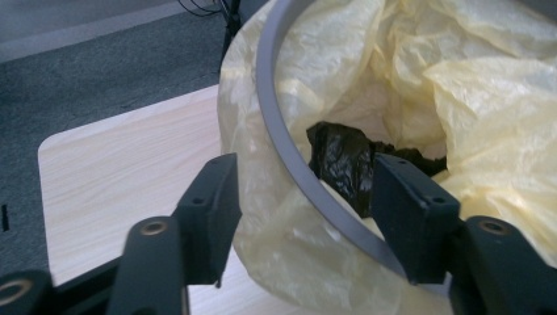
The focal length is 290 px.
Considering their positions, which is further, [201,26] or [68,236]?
[201,26]

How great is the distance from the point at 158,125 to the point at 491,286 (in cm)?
42.1

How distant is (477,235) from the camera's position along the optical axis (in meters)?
0.06

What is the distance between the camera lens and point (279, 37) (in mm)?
147

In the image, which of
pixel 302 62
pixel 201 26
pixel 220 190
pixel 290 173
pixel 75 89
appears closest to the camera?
pixel 220 190

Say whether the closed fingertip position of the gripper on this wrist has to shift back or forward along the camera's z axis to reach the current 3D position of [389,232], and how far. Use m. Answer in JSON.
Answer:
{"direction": "back", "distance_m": 0.027}

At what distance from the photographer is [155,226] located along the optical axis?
2.66 inches

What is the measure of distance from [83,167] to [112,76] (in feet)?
3.45

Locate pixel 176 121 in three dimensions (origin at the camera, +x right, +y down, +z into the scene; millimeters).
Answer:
(-148, -53, 413)

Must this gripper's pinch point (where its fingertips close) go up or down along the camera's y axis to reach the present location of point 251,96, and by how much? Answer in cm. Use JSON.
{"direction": "up", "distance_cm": 3.7}

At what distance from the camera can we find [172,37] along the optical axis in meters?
1.36

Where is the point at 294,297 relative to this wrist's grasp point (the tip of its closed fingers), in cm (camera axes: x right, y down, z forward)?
(-0.3, 4.9, 0.1)

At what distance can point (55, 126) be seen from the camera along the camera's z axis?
112.1cm

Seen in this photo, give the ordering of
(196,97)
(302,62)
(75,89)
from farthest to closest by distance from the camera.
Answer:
1. (75,89)
2. (196,97)
3. (302,62)

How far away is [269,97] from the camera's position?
125 millimetres

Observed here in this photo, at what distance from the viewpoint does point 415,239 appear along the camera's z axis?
0.238 ft

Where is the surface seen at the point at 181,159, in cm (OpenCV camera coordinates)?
(-13.2, 0.2, 38.8)

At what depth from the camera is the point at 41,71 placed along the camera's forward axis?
48.48 inches

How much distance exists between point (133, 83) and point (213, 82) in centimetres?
34.4

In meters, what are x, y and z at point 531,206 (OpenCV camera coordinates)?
(0.113, 0.022, 0.126)

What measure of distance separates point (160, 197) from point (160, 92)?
98.1cm

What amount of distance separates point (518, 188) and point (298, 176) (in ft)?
0.35

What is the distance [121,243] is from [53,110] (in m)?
1.14

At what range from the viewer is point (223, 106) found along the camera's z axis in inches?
5.80

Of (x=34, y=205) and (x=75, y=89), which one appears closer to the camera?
(x=34, y=205)

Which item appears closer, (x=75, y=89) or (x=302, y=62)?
(x=302, y=62)

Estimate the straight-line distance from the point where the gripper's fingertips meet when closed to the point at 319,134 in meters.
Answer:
0.15
